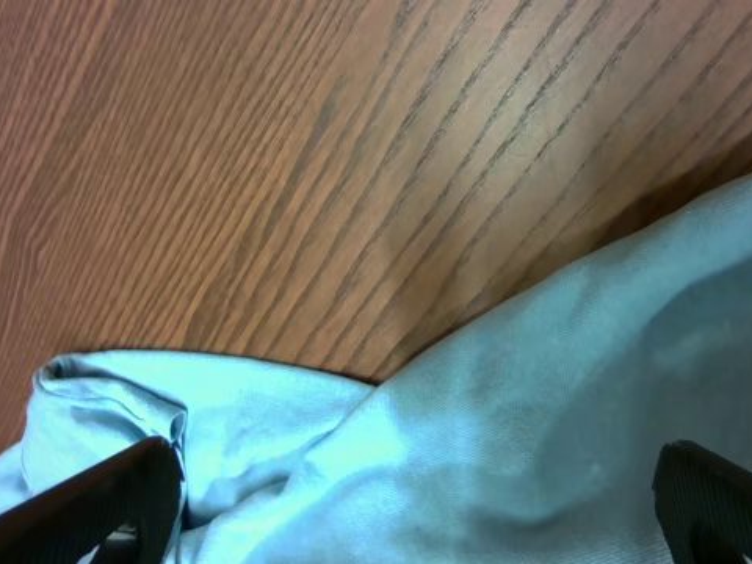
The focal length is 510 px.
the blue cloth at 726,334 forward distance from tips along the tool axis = 4.9 cm
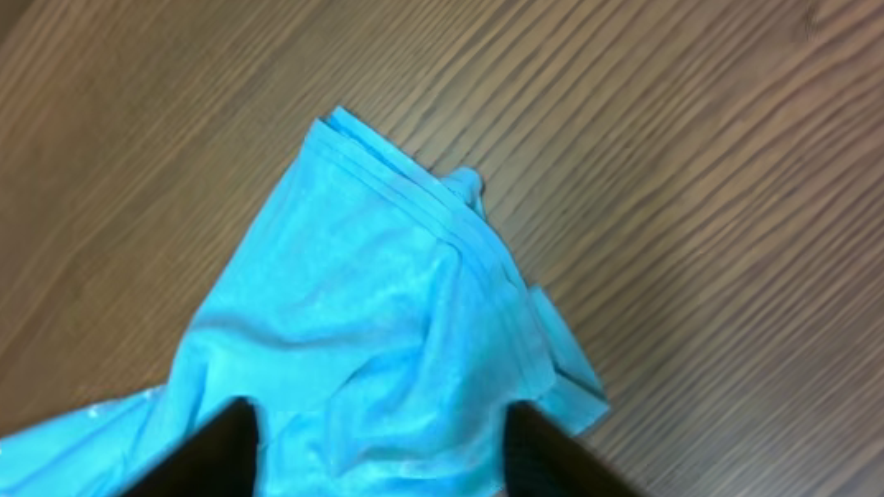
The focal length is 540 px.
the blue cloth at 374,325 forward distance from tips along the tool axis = 18.7 cm
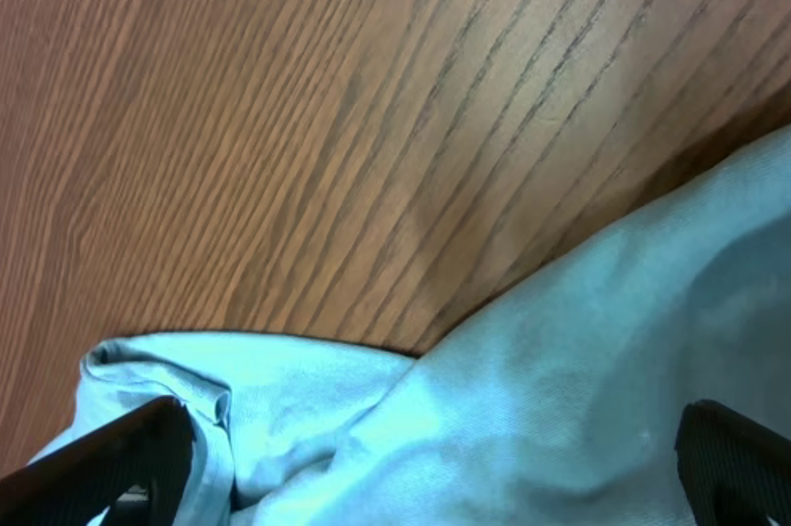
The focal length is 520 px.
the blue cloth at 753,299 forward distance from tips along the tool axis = 5.3 cm
